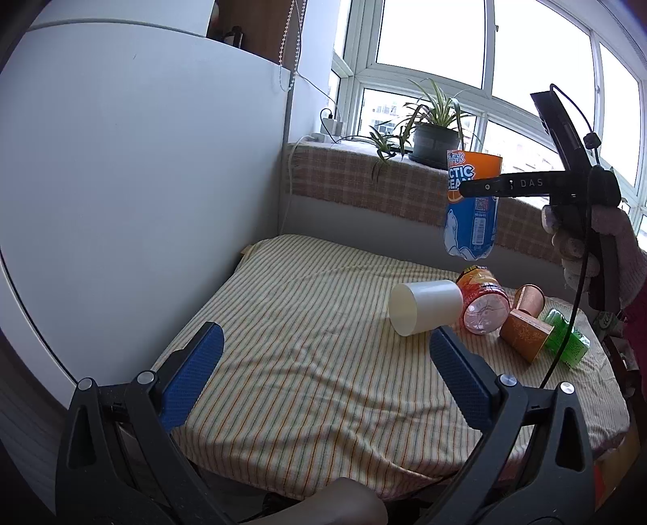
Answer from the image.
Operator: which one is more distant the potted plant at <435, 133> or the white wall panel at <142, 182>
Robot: The potted plant
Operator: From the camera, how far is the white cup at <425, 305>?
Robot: 29.8 cm
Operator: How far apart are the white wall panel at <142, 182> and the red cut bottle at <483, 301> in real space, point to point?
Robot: 49.6 cm
